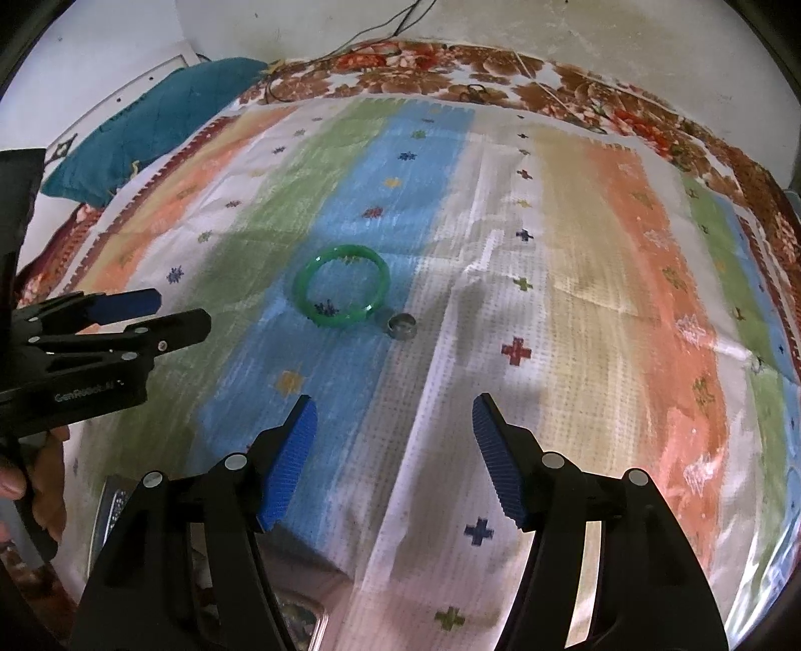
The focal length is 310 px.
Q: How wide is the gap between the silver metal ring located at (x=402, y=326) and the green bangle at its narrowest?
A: 1.3 cm
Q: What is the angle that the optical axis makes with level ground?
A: 59 degrees
